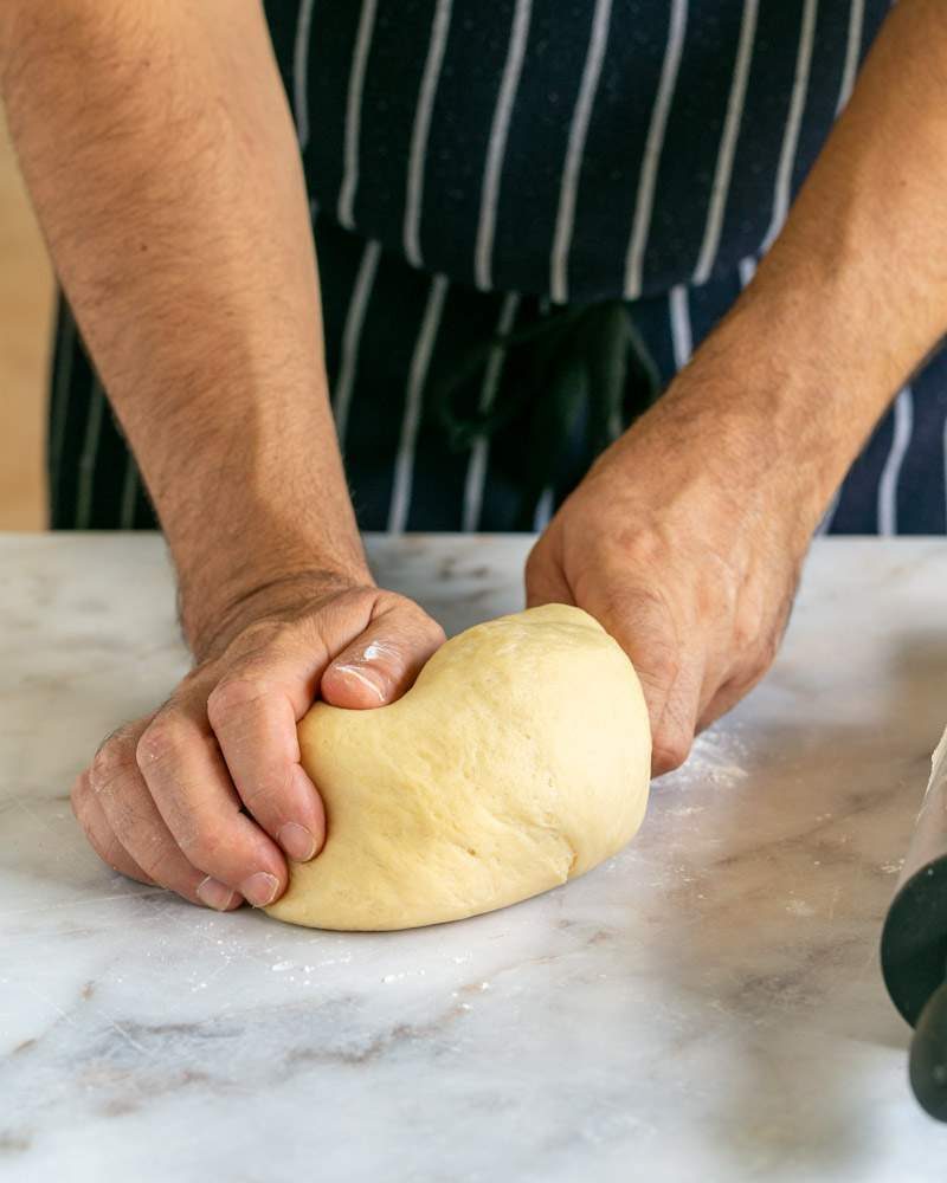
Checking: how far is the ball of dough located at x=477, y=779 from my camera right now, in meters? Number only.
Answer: 0.866
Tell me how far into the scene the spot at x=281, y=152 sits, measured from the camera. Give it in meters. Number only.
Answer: 1.095
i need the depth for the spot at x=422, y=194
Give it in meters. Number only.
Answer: 1.199
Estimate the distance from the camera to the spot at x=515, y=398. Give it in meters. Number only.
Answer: 1.257
